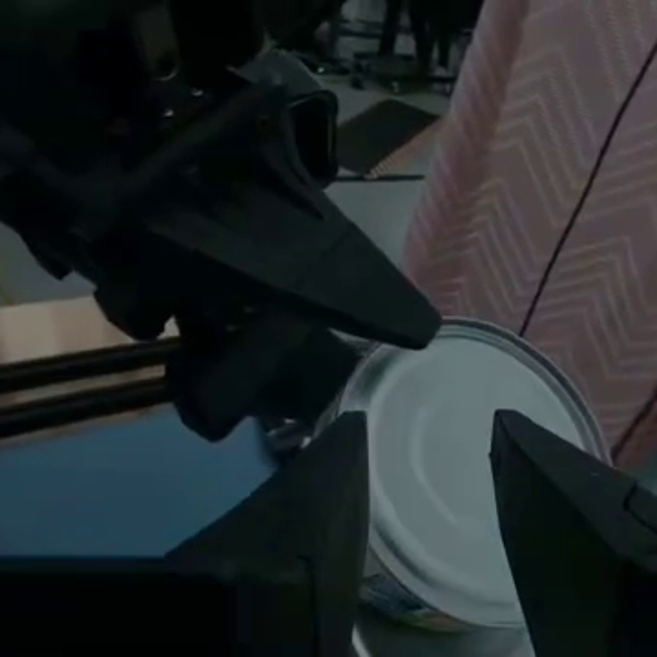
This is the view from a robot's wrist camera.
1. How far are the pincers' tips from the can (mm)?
About 70 mm
